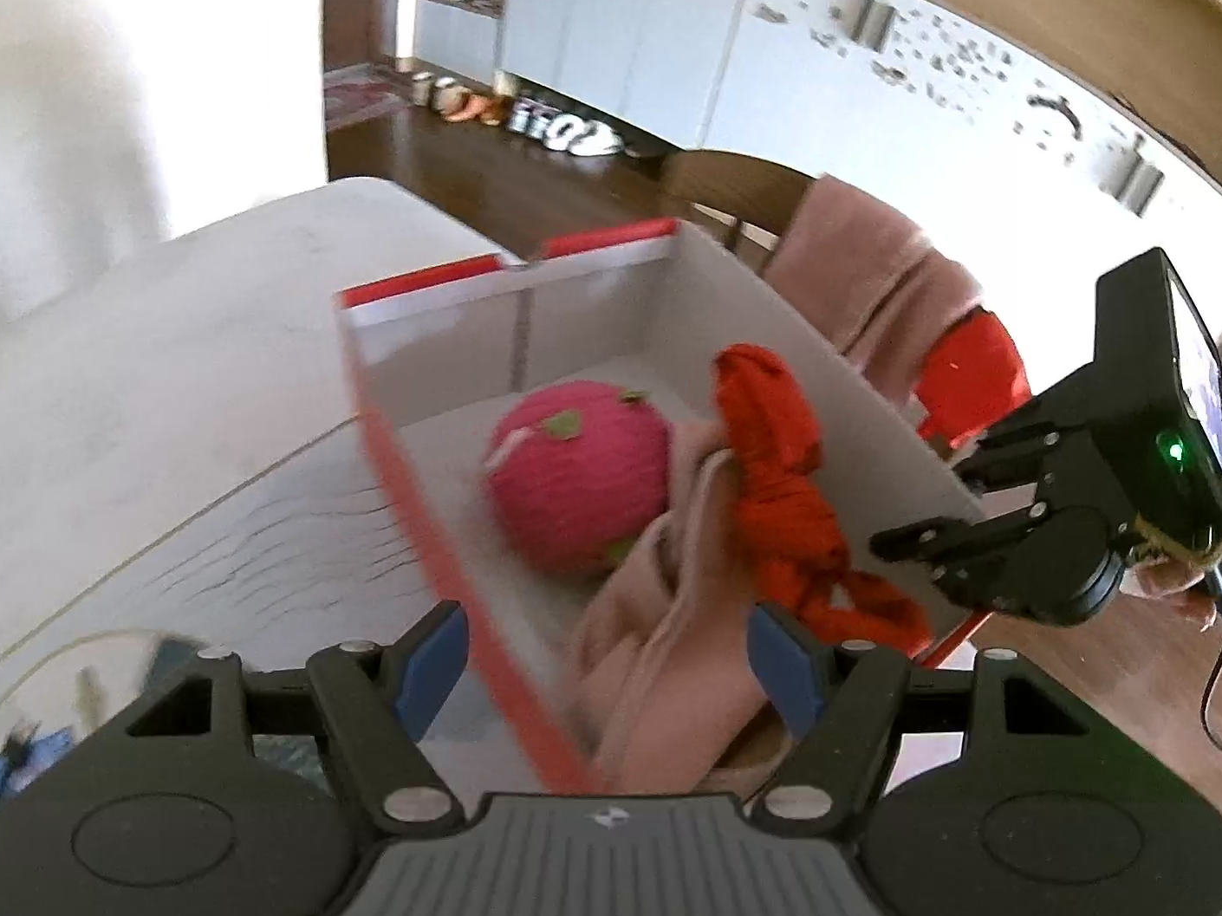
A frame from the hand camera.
[request] what's the real distance the red-and-white cardboard box near [641, 304] to the red cloth near [973, 383]
Use centimeters.
[reply] 35.1 centimetres
[request] If I'm looking through this camera, how far away is the pink plush ball near [579, 457]? Use centimeters.
[reply] 28.0 centimetres
[request] Looking at the picture, what's the actual width of the pink plush ball near [579, 457]? Use centimeters.
[reply] 8.0 centimetres
[request] The red-and-white cardboard box near [641, 304] or the red cloth near [973, 383]: which one is farther away from the camera?
[reply] the red cloth
